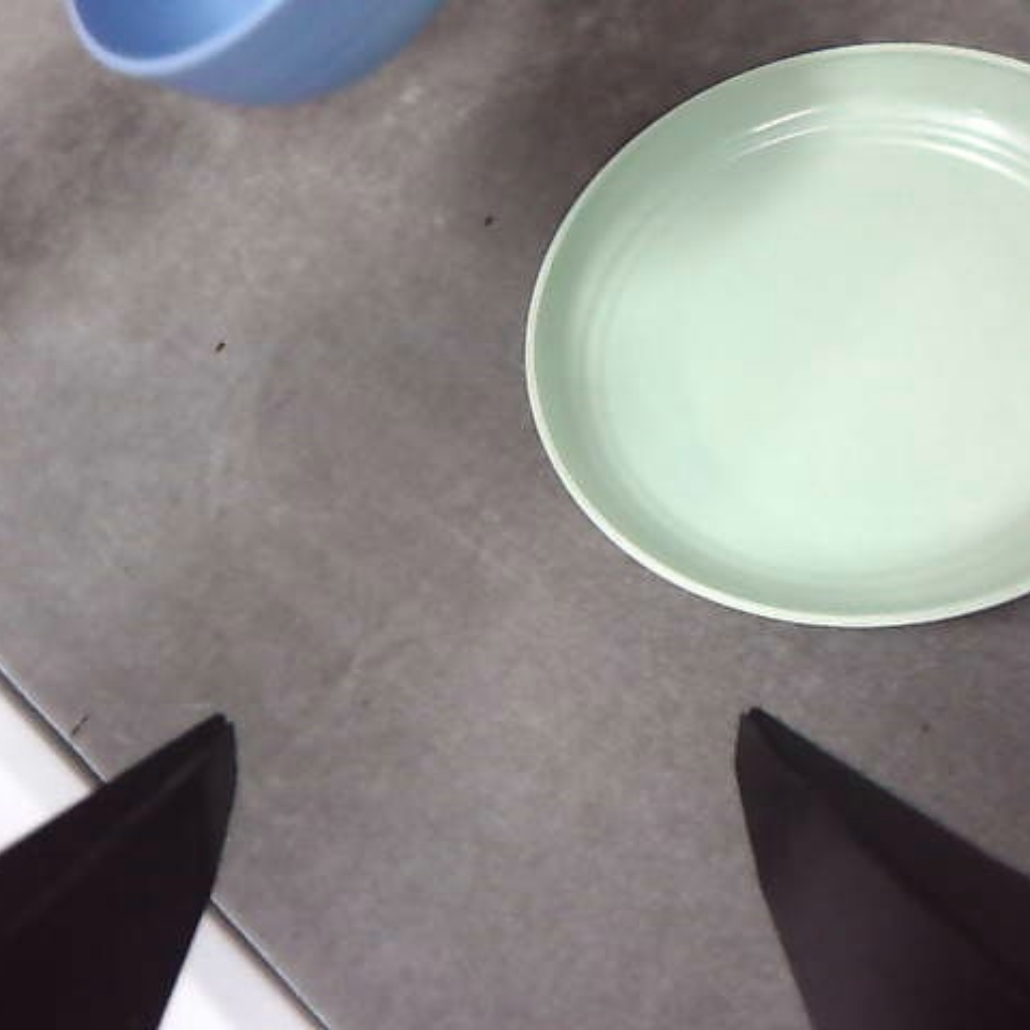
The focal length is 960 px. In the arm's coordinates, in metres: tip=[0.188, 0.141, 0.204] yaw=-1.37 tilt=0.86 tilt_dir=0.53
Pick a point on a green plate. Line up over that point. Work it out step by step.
Green plate: pixel (842, 342)
Going straight down, the gripper lands at: (698, 867)
Gap right in the picture ~ 0.060 m
Gap up in the picture ~ 0.161 m
Picture right, in the arm's axes = (cos(yaw), sin(yaw)) = (cos(-1.37), sin(-1.37)) = (0.199, -0.980)
Picture up, in the arm's axes = (-sin(yaw), cos(yaw)) = (0.980, 0.199)
Move = gap right * picture right + gap up * picture up = 0.060 * (0.199, -0.980) + 0.161 * (0.980, 0.199) = (0.170, -0.027) m
Goal = tip + move = (0.188, 0.141) + (0.170, -0.027) = (0.358, 0.114) m
Distance to move = sqrt(0.170**2 + (-0.027)**2) = 0.172 m
Lined up before moving (within 0.02 m)? 0.172 >= 0.02, so no
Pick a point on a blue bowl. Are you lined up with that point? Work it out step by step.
Blue bowl: pixel (245, 52)
Going straight down, the gripper lands at: (698, 867)
Gap right in the picture ~ -0.077 m
Gap up in the picture ~ 0.182 m
Picture right, in the arm's axes = (cos(yaw), sin(yaw)) = (cos(-1.37), sin(-1.37)) = (0.199, -0.980)
Picture up, in the arm's axes = (-sin(yaw), cos(yaw)) = (0.980, 0.199)
Move = gap right * picture right + gap up * picture up = -0.077 * (0.199, -0.980) + 0.182 * (0.980, 0.199) = (0.163, 0.112) m
Goal = tip + move = (0.188, 0.141) + (0.163, 0.112) = (0.351, 0.253) m
Distance to move = sqrt(0.163**2 + 0.112**2) = 0.198 m
Lined up (within 0.02 m)? 0.198 >= 0.02, so no
